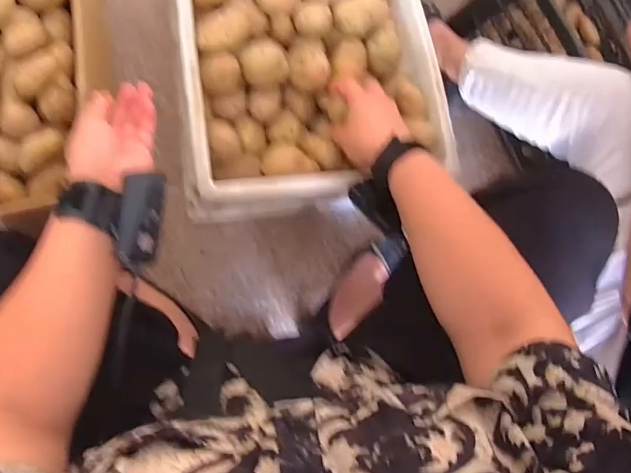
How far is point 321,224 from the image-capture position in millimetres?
803

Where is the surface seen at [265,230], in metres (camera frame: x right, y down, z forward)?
(-0.079, -0.009, 0.792)

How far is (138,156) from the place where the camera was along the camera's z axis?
16.79 inches

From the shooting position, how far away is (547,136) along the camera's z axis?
641mm

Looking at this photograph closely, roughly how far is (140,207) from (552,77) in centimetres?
54.4

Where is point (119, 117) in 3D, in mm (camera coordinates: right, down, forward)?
(-203, -123, 475)

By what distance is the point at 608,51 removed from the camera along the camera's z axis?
0.90m

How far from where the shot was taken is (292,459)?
247mm

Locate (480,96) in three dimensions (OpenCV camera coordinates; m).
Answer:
(0.270, -0.213, 0.738)

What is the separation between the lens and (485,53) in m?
0.71

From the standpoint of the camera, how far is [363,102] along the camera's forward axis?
50.4 cm

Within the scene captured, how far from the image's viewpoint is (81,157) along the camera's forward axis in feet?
1.28

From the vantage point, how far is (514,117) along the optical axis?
688 millimetres
